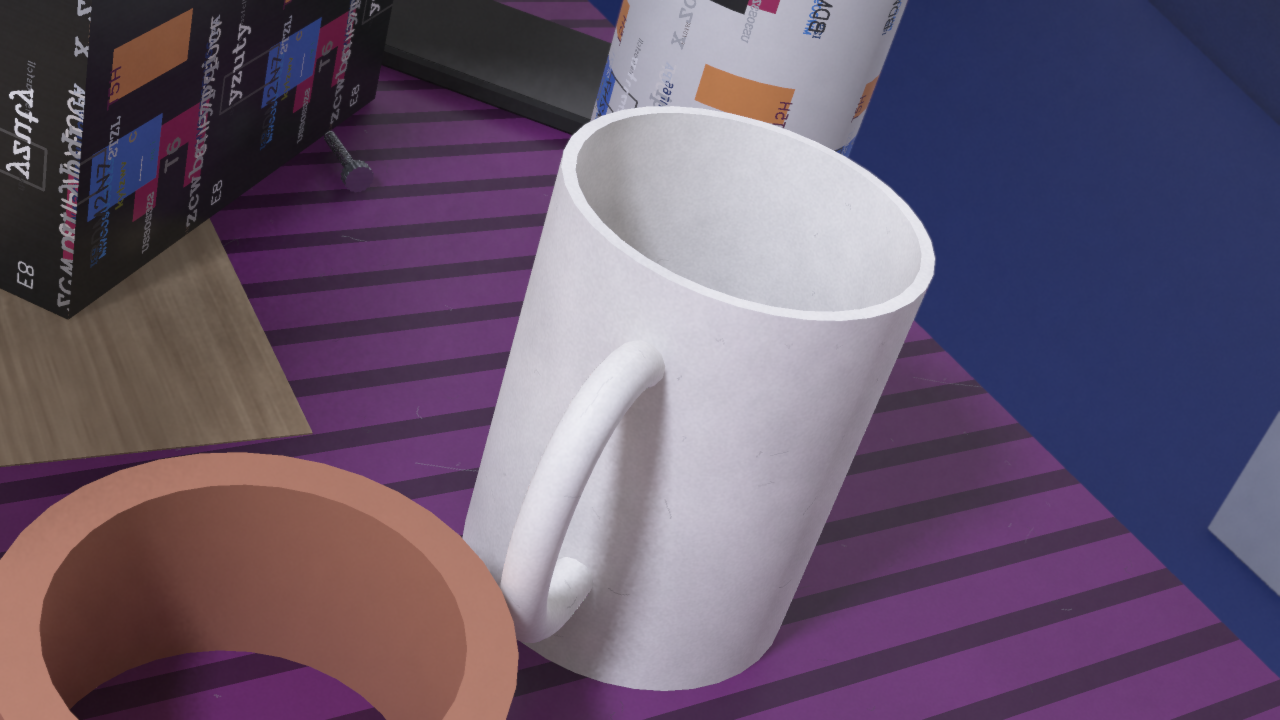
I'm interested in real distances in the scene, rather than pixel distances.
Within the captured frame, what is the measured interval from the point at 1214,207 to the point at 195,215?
261.2cm

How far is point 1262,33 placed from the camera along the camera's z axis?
129.17 inches

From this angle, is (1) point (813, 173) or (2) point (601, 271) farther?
(1) point (813, 173)

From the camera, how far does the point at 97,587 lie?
31.9 centimetres

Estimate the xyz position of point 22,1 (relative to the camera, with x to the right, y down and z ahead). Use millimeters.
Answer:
(-144, -84, 384)

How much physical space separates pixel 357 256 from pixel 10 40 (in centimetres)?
12.6

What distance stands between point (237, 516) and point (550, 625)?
68mm

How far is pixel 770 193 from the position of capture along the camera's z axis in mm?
390

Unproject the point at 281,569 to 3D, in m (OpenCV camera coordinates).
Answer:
(-0.075, 0.044, 0.342)

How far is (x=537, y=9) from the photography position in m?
0.66

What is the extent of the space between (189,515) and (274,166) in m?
0.21

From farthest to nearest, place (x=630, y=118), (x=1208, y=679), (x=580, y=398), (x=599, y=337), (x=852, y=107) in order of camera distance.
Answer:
(x=852, y=107) > (x=1208, y=679) > (x=630, y=118) > (x=599, y=337) > (x=580, y=398)

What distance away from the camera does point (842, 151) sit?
512 mm

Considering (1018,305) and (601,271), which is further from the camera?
(1018,305)

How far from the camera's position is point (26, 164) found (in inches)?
16.06

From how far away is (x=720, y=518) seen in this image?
348 millimetres

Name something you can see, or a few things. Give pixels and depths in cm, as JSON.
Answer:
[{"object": "bolt", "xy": [352, 169], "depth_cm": 51.1}]

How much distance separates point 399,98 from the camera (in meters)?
0.57
